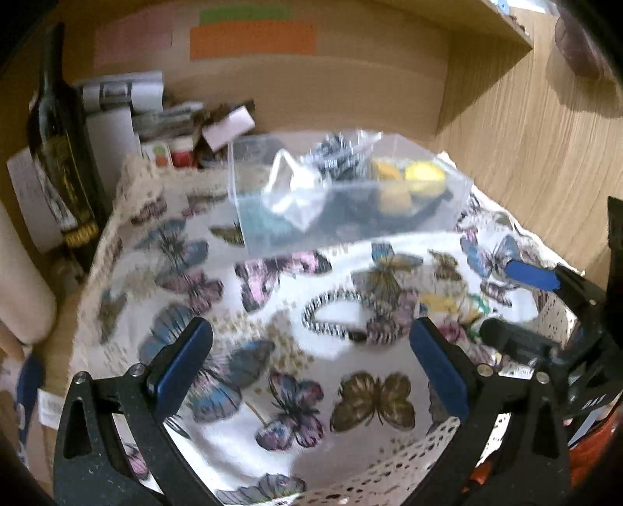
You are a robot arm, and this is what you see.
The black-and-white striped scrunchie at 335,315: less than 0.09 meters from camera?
No
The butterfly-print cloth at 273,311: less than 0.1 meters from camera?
No
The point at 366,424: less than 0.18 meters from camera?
Yes
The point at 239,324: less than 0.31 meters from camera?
Yes
